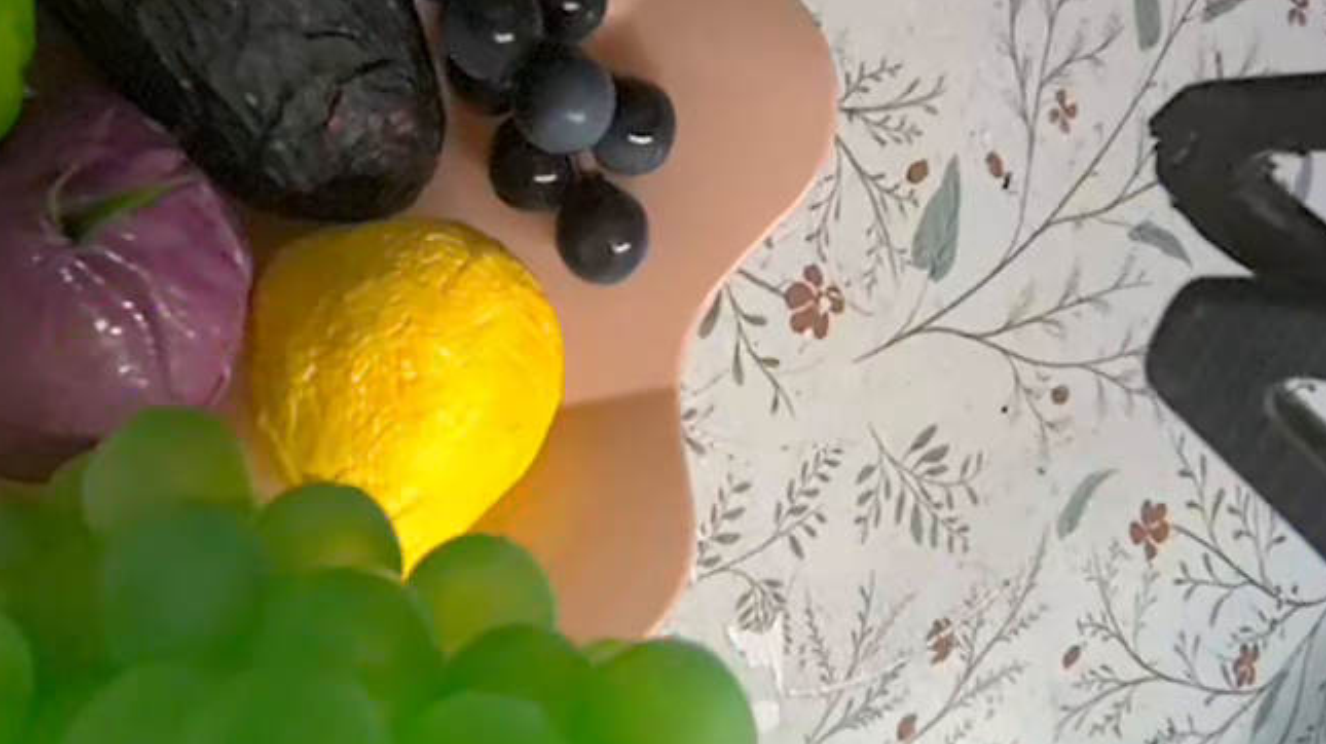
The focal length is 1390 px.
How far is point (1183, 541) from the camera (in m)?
0.464
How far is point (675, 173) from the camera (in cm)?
26.6
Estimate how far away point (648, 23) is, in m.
0.268
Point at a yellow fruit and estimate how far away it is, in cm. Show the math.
Location: (401, 325)
Edge pixels: (259, 280), (538, 450)
Span in the image = √((538 - 259)² + (450 - 280)²) = 327 px
True span ≈ 5.3 cm
Distance = focal length × true span / span in the image = 1390 × 5.3 / 327 = 22.5 cm
